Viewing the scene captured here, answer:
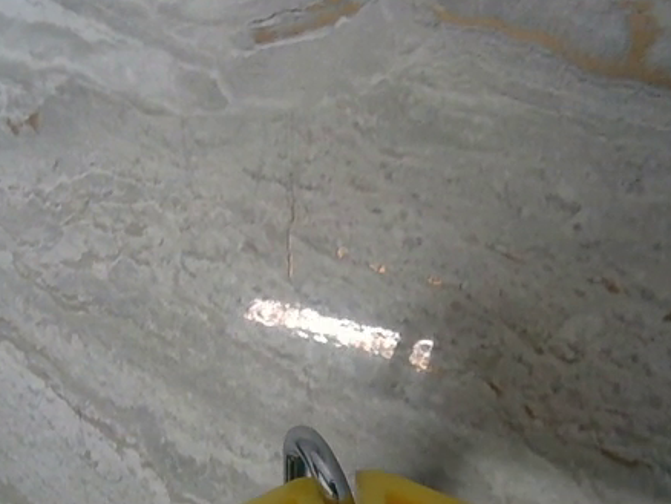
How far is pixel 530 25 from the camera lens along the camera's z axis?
0.09 m

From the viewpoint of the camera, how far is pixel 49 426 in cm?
16.7

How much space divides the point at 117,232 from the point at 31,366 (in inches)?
2.22

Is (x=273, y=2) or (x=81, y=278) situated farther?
(x=81, y=278)

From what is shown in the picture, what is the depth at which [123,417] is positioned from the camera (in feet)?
0.50

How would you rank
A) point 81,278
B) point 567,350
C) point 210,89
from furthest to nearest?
point 81,278 > point 210,89 > point 567,350

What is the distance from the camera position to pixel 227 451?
0.14m

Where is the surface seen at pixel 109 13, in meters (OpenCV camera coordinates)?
(-0.047, -0.049, 0.126)

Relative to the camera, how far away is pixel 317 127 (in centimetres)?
11.0

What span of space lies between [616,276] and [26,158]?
0.13 m

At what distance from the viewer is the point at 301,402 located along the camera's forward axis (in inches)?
4.91

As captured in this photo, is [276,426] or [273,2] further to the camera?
[276,426]

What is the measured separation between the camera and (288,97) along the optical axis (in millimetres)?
111

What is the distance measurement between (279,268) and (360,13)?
5.0 cm

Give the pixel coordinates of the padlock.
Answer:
[319,458]

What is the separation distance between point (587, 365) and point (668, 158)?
0.113 feet

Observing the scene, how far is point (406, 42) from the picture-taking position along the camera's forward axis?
99 millimetres

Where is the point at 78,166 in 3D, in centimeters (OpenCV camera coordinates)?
(-5.9, -2.0, 13.9)
